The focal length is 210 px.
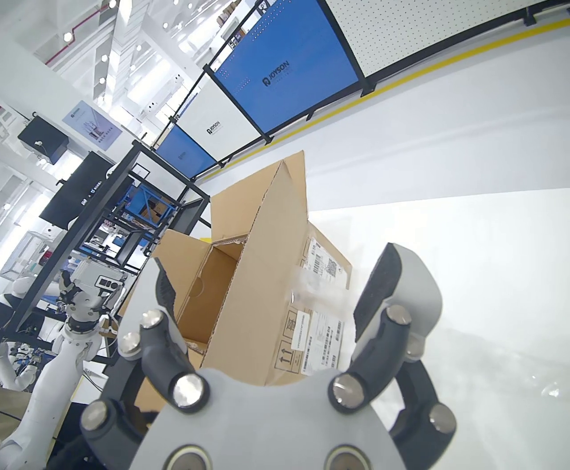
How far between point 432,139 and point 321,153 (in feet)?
3.009

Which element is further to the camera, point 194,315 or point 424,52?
point 424,52

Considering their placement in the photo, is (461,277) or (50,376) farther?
(50,376)

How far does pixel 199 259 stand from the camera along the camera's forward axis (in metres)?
0.508

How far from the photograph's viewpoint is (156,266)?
10.3cm

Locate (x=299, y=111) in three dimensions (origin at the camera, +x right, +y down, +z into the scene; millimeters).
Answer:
(239, -1395, 2328)

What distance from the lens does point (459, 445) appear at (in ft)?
0.702

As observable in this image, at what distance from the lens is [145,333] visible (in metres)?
0.074

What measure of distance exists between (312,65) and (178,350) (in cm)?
245.9

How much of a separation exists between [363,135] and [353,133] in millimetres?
135

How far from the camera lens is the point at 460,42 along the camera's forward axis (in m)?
1.409

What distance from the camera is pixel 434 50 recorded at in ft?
4.705

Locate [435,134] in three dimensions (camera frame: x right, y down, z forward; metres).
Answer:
(0.941, -0.614, 1.213)

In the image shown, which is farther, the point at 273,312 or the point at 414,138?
the point at 414,138

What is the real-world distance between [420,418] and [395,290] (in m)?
0.038

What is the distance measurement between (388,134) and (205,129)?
267.1 centimetres

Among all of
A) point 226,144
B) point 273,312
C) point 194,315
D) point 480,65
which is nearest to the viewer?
point 273,312

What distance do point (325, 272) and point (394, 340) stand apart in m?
0.269

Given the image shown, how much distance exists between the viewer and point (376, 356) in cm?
6.4

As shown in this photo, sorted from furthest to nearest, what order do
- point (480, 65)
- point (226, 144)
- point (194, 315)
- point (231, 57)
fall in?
point (226, 144), point (231, 57), point (480, 65), point (194, 315)

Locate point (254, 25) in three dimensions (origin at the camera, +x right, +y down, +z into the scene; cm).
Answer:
(-20.1, -189.6, 178.1)

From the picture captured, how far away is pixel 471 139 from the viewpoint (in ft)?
3.444

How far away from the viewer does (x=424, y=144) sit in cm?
123.1
